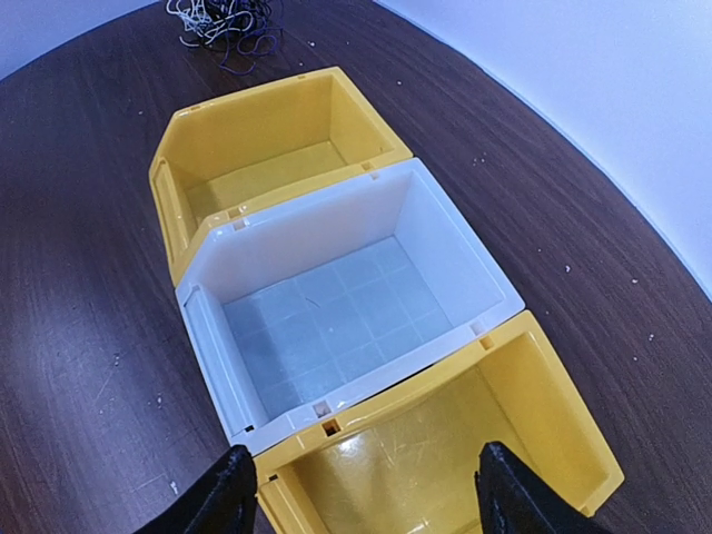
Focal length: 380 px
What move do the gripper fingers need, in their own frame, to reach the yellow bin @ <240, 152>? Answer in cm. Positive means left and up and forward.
10.7, 5.3, 25.6
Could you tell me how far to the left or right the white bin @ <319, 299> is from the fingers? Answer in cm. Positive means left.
3.2
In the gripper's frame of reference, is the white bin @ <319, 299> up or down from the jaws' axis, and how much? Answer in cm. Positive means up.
-4.5
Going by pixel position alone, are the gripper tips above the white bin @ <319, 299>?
no
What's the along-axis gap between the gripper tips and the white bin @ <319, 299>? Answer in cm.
17.6
